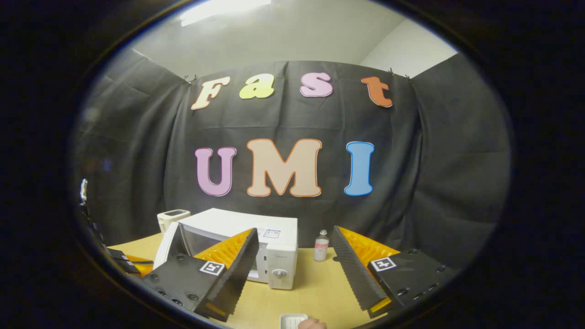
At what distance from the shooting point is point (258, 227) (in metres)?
0.470

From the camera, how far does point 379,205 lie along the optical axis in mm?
677

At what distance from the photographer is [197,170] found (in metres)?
0.728

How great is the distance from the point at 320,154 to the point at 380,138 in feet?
1.171

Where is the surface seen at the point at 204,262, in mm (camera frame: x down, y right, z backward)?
(70, -58, -61)

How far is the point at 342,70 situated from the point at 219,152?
98.9 cm

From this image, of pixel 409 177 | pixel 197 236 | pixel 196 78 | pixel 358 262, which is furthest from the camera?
pixel 196 78

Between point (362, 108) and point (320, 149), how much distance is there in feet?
1.240

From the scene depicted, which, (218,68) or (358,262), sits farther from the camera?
(218,68)

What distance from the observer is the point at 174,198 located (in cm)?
73.5

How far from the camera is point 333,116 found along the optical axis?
72.0 cm

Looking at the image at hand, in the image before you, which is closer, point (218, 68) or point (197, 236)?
point (197, 236)

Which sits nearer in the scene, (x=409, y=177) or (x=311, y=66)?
(x=409, y=177)

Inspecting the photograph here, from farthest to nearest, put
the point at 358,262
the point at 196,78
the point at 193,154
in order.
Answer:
the point at 196,78 → the point at 193,154 → the point at 358,262

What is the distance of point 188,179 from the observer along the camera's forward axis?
29.01 inches

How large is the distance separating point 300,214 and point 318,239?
0.177 meters

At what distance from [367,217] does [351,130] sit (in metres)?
0.540

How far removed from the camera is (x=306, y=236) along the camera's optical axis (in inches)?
27.48

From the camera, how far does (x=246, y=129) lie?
0.748 metres

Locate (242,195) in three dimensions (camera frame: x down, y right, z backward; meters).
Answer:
(0.167, -0.266, -0.725)

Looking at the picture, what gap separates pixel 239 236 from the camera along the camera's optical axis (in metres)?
0.118

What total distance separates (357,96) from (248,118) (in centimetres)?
64.9

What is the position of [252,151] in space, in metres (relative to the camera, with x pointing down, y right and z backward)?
(-0.093, -0.213, -0.736)
